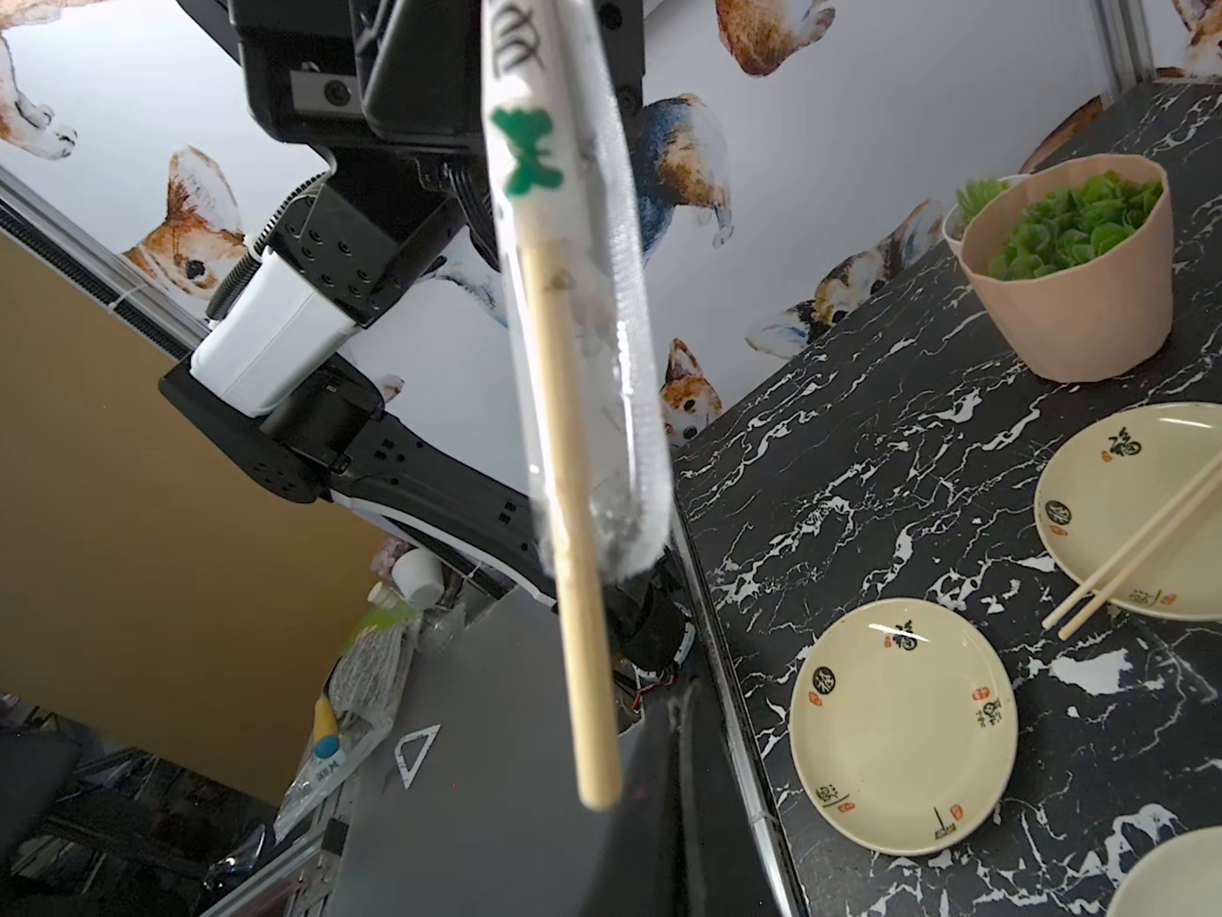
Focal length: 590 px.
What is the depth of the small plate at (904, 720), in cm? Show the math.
Real span ≈ 14.5 cm
Opposite edges: (799, 675), (1007, 779)
Apparent span = √((1007 − 799)² + (779 − 675)²) = 233 px
Depth = focal length × real span ÷ apparent span = 590 × 14.5 ÷ 233 = 36.7 cm
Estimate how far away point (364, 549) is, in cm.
95.3
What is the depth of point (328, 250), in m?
0.255
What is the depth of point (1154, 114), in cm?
63.6
